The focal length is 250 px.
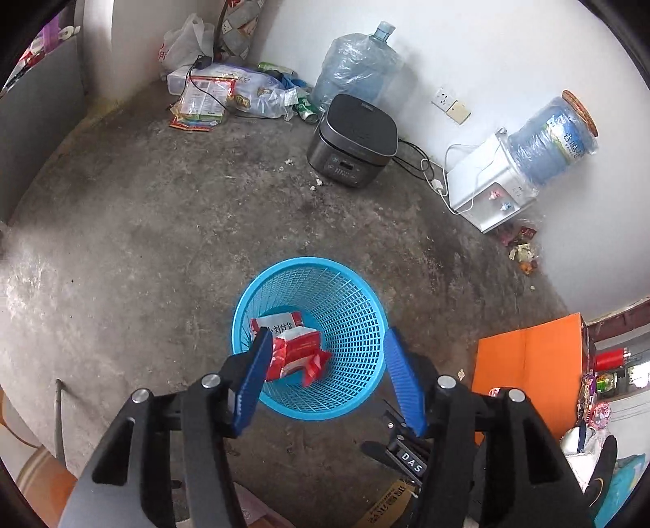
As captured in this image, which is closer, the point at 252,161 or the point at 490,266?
the point at 252,161

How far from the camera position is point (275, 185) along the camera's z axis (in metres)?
0.685

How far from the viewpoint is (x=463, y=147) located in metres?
0.943

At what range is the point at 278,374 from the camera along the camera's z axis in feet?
1.461

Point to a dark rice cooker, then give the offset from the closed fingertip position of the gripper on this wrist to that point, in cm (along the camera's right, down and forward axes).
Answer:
[351,142], offset (6.8, -37.9, 45.9)

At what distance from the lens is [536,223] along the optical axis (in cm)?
99.7

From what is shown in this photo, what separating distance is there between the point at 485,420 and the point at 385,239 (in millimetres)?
741

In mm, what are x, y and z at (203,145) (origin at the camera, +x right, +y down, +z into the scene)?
(-380, -401, 639)

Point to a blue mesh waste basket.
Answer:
[358, 308]

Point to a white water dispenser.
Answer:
(492, 182)

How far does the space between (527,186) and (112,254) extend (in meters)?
1.380

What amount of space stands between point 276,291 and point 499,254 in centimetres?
117.0

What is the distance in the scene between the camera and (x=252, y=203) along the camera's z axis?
0.640 metres

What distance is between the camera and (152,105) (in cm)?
60.6

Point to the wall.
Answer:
(575, 237)

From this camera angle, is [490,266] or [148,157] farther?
[490,266]

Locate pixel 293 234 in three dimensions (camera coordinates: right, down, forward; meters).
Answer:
(-0.085, -0.105, 0.655)

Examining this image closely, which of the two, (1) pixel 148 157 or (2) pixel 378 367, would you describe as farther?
(1) pixel 148 157

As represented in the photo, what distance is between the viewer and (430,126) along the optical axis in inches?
36.48

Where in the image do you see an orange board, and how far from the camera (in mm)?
[528, 361], 545 mm

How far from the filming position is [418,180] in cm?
96.5

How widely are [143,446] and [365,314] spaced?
42.1cm
